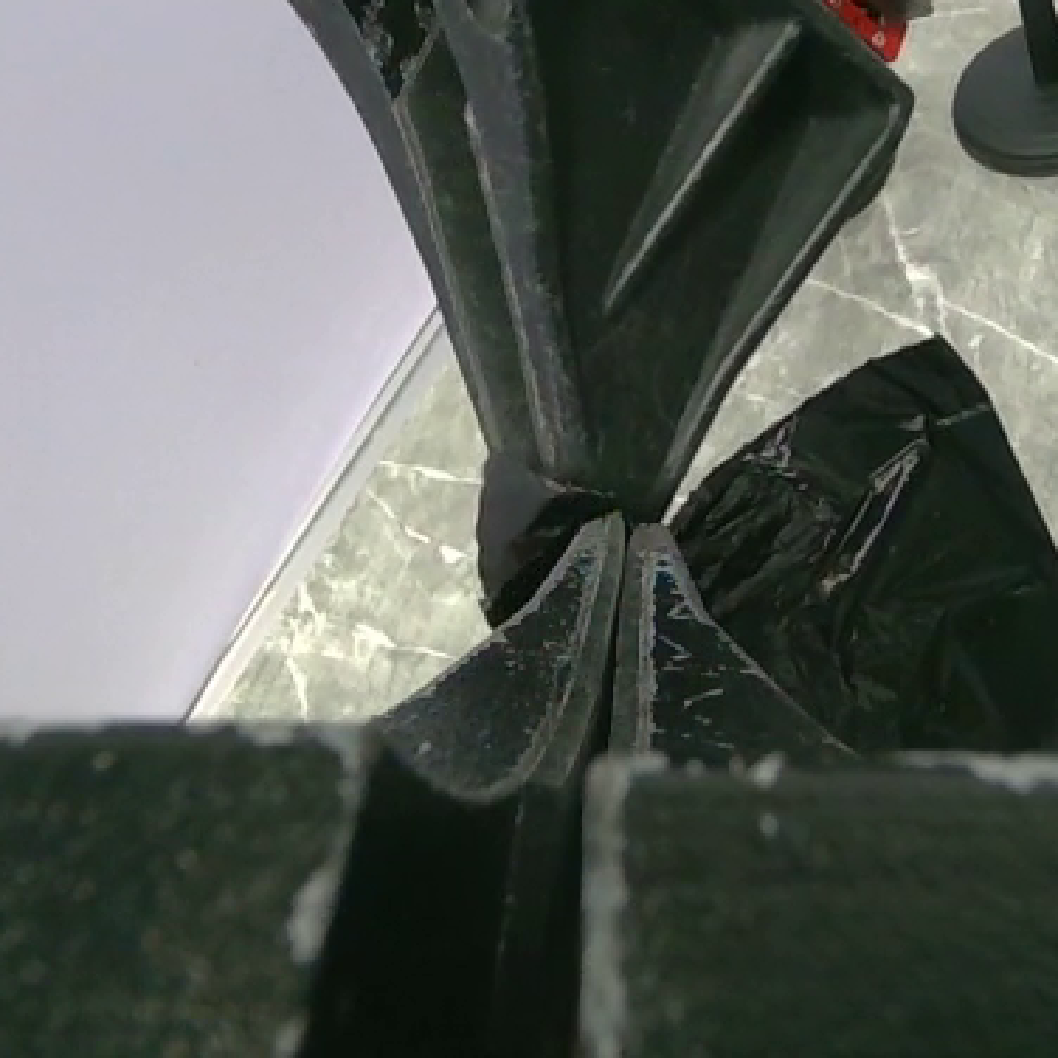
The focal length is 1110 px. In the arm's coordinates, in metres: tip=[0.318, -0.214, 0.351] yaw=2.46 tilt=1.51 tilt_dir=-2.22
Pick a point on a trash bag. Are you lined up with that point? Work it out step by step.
Trash bag: pixel (870, 550)
Where the gripper would land if it went straight down: (1044, 959)
Error right in the picture ≈ 0.025 m (measured in the arm's xy plane; from this camera angle, the point appears left of the landing spot)
Error up in the picture ≈ 0.011 m
Picture right, in the arm's axes = (cos(yaw), sin(yaw)) = (cos(2.46), sin(2.46)) = (-0.777, 0.630)
Picture up, in the arm's axes = (-sin(yaw), cos(yaw)) = (-0.630, -0.777)
Move = error right * picture right + error up * picture up = 0.025 * (-0.777, 0.630) + 0.011 * (-0.630, -0.777) = (-0.026, 0.007) m
Goal = tip + move = (0.318, -0.214) + (-0.026, 0.007) = (0.292, -0.207) m
Length of the move = sqrt((-0.026)^2 + 0.007^2) = 0.027 m
Lined up (within 0.02 m)? 0.027 >= 0.02, so no
